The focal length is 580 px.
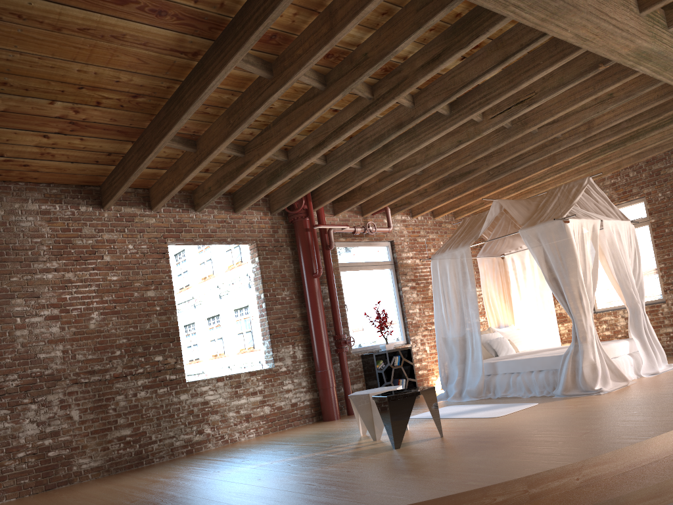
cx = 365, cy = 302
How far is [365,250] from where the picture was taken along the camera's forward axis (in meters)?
9.68

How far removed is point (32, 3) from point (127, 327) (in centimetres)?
391

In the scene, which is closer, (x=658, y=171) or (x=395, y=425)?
(x=395, y=425)

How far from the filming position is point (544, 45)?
5632mm

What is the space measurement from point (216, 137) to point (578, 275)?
440cm

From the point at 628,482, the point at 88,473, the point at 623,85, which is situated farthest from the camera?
the point at 623,85

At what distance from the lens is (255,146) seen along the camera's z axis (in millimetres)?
6448

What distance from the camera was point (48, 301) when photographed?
21.1 feet

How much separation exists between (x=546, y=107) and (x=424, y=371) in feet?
15.7

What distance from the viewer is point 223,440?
7470 mm

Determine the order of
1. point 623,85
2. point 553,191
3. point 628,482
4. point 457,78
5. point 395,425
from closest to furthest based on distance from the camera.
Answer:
1. point 628,482
2. point 395,425
3. point 457,78
4. point 623,85
5. point 553,191

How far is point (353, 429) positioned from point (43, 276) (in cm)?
395

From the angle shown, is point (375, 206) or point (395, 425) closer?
point (395, 425)

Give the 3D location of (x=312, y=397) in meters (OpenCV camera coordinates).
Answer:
(-0.76, 1.38, 8.44)

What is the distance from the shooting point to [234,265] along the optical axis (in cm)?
3047

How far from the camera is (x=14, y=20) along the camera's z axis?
12.8 ft

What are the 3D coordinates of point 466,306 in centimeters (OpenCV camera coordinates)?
(143, 6, 814)

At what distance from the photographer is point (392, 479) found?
4189 mm

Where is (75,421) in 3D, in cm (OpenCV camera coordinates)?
(-319, 132, 641)

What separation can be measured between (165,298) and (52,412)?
1820 mm

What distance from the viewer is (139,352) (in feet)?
22.8

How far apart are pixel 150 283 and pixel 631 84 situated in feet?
20.4
